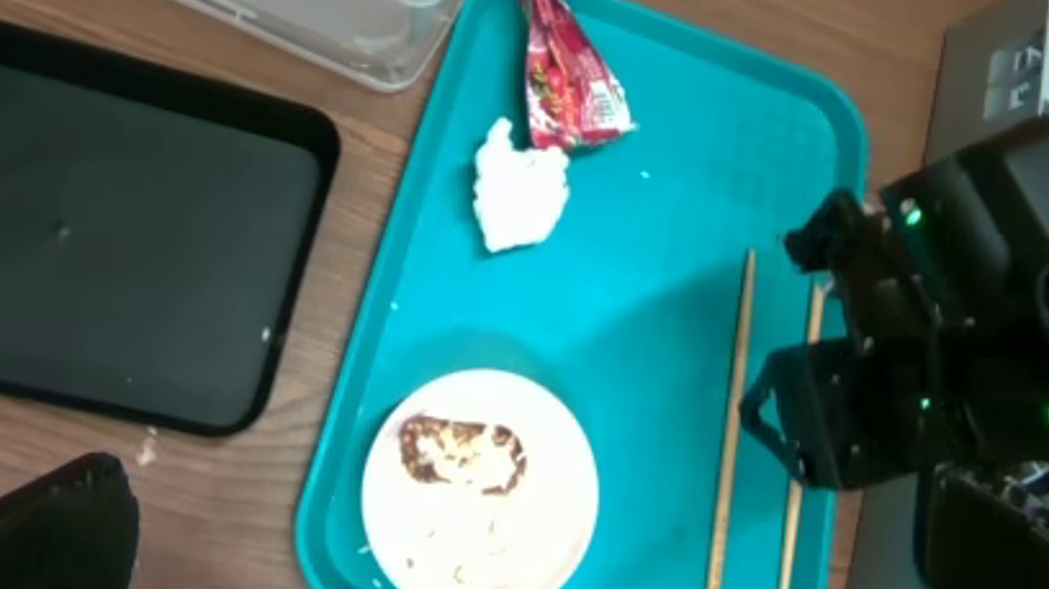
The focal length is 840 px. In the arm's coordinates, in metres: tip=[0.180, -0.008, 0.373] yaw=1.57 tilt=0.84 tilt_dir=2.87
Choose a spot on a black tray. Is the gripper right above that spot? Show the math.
Black tray: at (24, 204)
Where the gripper would land: (326, 501)
Error right in the picture ≈ -0.172 m
Error up in the picture ≈ 0.149 m
Picture right, in the arm's axes = (cos(yaw), sin(yaw)) = (cos(1.57), sin(1.57)) = (0.001, 1.000)
Picture up, in the arm's axes = (-sin(yaw), cos(yaw)) = (-1.000, 0.001)
Move = error right × picture right + error up × picture up = -0.172 × (0.001, 1.000) + 0.149 × (-1.000, 0.001) = (-0.149, -0.172) m
Goal = tip + move = (0.180, -0.008) + (-0.149, -0.172) = (0.031, -0.180) m
Distance to move = √((-0.149)² + (-0.172)²) = 0.228 m
Lined up (within 0.02 m)? 0.228 ≥ 0.02, so no
